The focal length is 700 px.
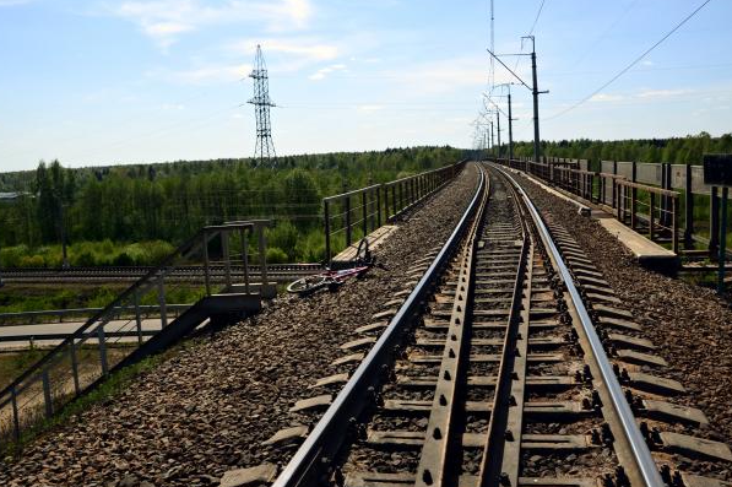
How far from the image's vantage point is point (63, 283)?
36.6 m

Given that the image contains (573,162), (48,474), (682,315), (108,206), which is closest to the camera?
(48,474)

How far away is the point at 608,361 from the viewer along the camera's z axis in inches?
211

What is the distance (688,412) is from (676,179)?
11434 mm

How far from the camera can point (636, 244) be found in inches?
477

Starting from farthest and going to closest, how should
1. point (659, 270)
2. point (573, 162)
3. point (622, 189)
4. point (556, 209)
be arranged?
point (573, 162) > point (556, 209) > point (622, 189) > point (659, 270)

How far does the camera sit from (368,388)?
4.98 m

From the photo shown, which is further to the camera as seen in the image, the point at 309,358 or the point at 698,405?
the point at 309,358

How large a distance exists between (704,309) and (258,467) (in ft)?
18.7

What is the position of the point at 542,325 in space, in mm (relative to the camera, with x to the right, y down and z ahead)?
(1670, 777, 6652)

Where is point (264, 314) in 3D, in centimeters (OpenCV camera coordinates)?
(-129, 90, 894)

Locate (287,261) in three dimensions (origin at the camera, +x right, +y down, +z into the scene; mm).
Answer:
(-4567, 1070, 41095)

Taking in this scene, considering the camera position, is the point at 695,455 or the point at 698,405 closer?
the point at 695,455

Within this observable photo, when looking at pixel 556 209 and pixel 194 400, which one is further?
pixel 556 209

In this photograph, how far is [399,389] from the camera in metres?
5.15

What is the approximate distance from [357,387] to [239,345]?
2730 millimetres

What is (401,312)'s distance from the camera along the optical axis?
274 inches

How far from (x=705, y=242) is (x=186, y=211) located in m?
62.3

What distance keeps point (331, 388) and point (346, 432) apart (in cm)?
94

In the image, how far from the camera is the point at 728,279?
436 inches

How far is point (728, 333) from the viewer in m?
6.70

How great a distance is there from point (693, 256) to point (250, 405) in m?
10.4

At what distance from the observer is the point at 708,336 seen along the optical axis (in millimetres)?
6491
